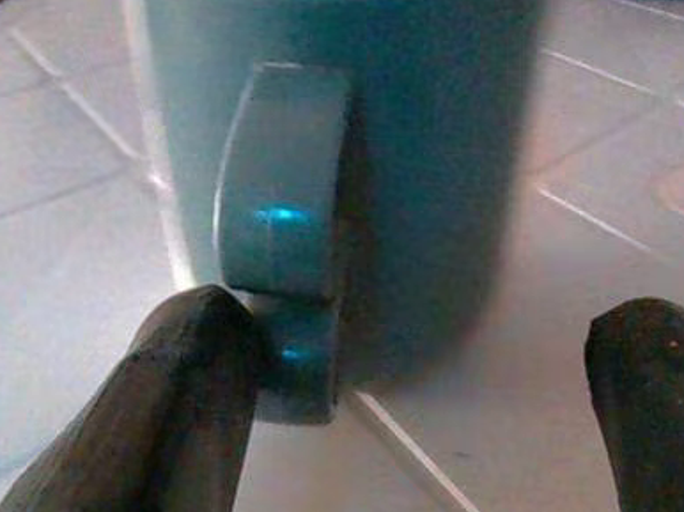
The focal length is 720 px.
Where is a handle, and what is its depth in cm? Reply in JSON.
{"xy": [279, 241], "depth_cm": 8.8}
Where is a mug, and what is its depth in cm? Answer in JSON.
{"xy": [341, 39], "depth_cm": 10.0}
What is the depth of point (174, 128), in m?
0.119
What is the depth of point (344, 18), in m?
0.099
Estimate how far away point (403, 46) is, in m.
0.103
